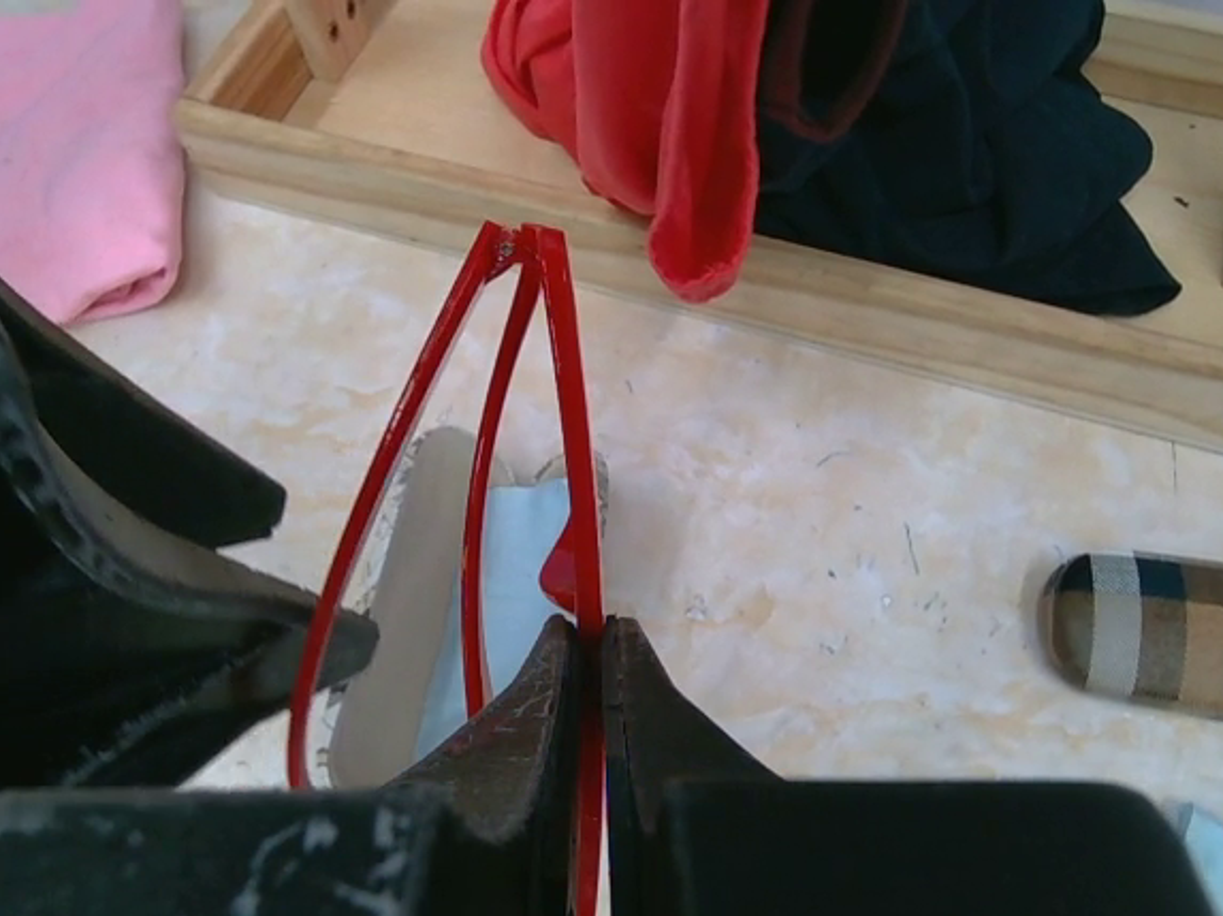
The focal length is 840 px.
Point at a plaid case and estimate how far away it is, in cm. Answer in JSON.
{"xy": [1189, 635], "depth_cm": 31.9}
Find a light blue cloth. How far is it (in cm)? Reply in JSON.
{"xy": [526, 517], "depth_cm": 36.6}
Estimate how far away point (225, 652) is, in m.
0.14
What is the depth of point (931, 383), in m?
0.41
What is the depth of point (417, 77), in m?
0.50
